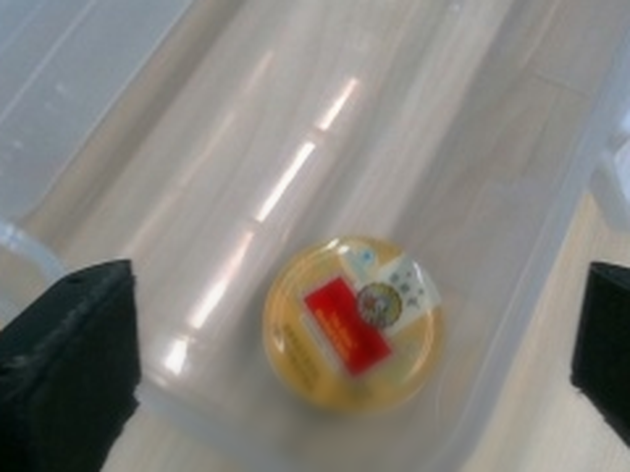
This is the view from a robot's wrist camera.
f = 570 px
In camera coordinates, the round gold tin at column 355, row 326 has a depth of 0.22m.
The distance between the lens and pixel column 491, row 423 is 0.23m.
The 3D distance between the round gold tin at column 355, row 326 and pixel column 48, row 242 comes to 0.15m.
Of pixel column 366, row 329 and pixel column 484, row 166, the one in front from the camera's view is pixel column 366, row 329.
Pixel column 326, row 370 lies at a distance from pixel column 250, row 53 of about 0.18m.
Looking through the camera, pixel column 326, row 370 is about 0.21m away.
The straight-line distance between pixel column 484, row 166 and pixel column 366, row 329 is 0.11m.
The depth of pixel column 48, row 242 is 0.26m.
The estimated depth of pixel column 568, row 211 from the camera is 0.26m.
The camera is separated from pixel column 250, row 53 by 0.30m.
